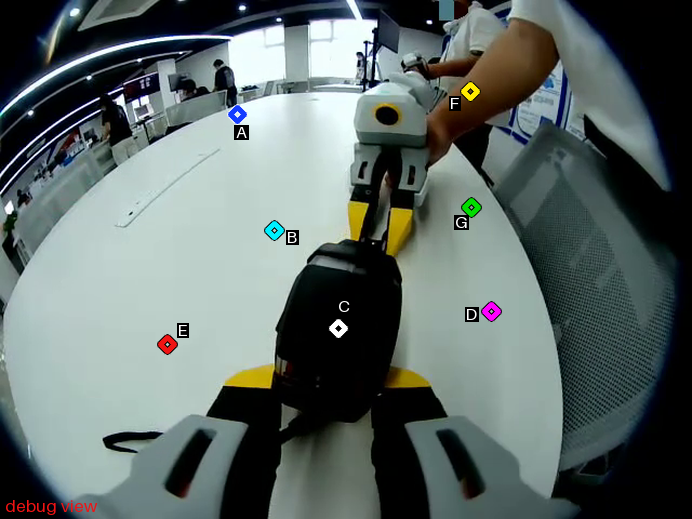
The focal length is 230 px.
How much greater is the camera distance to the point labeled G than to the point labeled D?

About 115 mm.

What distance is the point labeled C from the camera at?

About 75 mm.

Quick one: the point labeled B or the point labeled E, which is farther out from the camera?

The point labeled B.

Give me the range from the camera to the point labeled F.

About 216 mm.

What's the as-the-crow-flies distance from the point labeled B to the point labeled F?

About 338 mm.

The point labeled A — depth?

About 818 mm.

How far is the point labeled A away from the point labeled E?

About 1067 mm.

